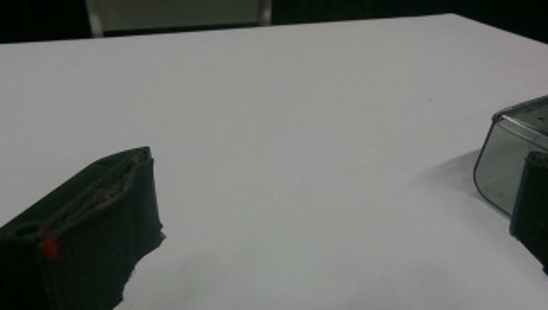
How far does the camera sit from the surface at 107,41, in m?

0.383 meters.

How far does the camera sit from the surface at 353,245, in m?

0.171 meters.

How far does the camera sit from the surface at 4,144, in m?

0.227 meters.

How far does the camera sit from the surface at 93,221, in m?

0.067 meters.

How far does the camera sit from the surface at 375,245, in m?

0.171 meters.

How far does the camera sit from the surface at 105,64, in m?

0.335 meters.

